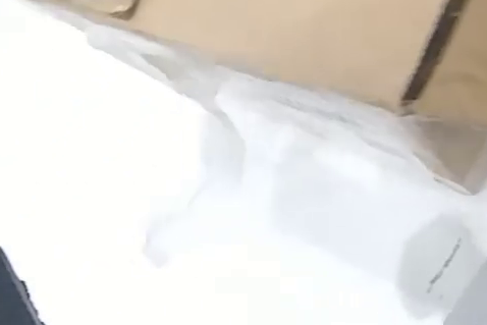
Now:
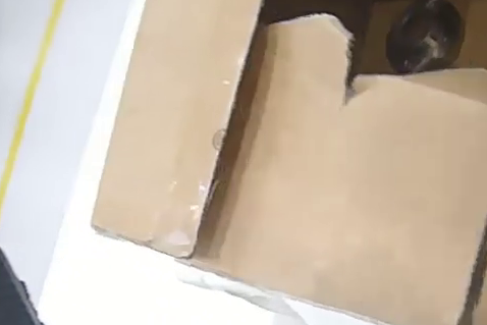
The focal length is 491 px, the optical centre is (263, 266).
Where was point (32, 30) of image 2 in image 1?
out of view
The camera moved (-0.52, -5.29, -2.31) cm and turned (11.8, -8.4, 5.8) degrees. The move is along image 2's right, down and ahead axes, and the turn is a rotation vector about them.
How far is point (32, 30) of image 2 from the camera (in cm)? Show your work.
Same point in image 1: out of view, so can't triangulate
Depth: about 228.2 cm
